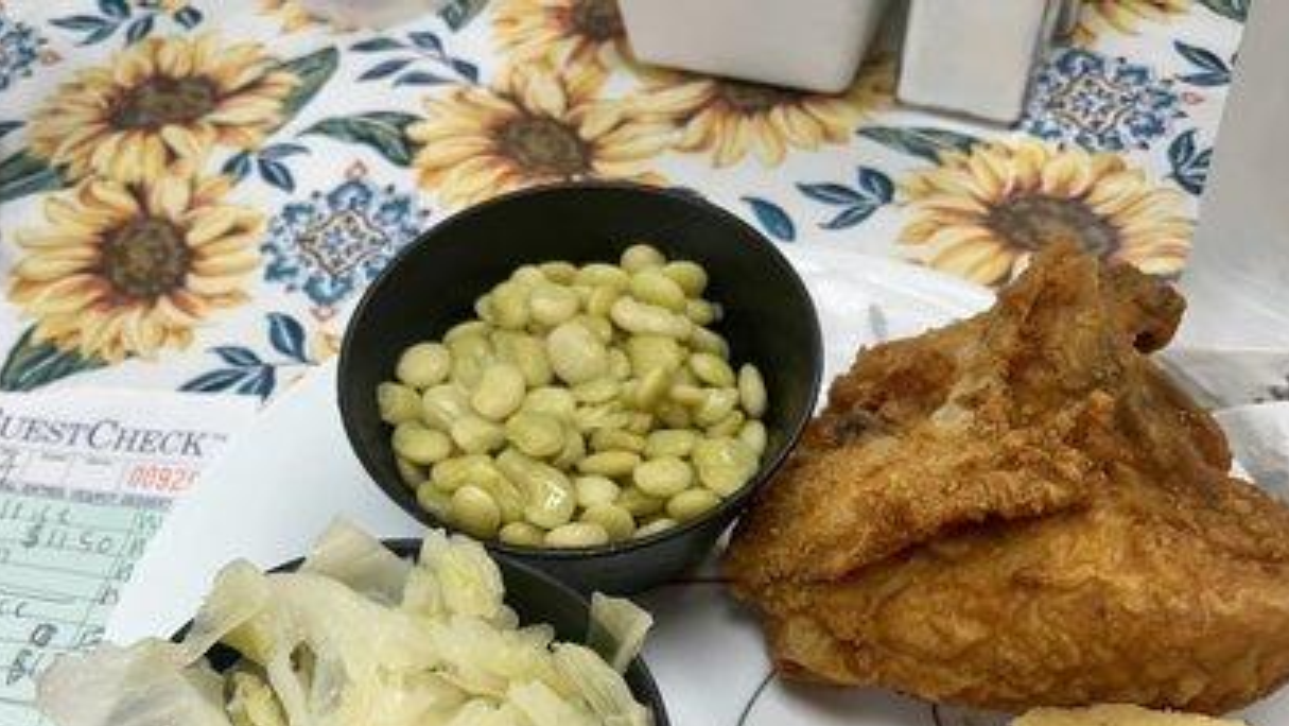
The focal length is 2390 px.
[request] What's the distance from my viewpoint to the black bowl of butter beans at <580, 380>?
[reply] 20.2 inches.
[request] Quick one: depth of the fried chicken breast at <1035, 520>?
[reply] 18.5 inches.
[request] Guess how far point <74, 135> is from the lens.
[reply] 26.1 inches.
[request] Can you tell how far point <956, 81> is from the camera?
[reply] 24.8 inches.
